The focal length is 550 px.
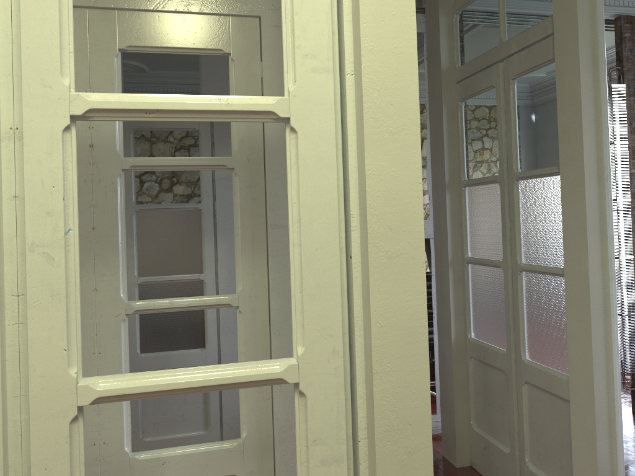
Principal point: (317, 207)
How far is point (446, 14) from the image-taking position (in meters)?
3.15

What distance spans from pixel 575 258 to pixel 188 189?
207 cm

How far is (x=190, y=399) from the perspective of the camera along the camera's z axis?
10.4ft

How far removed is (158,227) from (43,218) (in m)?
2.38

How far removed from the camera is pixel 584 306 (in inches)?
81.4

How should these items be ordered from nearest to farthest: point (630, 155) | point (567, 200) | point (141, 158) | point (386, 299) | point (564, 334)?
point (386, 299) → point (141, 158) → point (567, 200) → point (564, 334) → point (630, 155)

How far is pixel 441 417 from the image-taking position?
3.26 meters

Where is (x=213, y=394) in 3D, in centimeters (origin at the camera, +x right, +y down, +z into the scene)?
(-60, 108, 317)

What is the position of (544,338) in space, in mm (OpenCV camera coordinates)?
(1014, 585, 2456)

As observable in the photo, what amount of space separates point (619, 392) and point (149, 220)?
2426 millimetres

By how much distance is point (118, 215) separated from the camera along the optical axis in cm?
165

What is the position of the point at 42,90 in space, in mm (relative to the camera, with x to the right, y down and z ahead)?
(-410, -174, 819)

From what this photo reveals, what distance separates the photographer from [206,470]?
169cm

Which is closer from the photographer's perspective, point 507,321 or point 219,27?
point 219,27

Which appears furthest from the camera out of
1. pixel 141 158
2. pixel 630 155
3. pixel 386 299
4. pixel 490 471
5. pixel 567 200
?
pixel 630 155

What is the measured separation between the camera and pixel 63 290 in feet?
2.68

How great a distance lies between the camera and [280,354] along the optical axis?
1745mm

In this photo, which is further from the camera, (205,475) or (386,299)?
(205,475)

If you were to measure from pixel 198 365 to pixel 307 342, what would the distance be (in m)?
2.45

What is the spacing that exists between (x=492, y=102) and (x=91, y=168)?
1999 millimetres

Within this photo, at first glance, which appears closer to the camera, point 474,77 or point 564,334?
point 564,334

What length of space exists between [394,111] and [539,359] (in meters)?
2.00

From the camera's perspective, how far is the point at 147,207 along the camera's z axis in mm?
3117
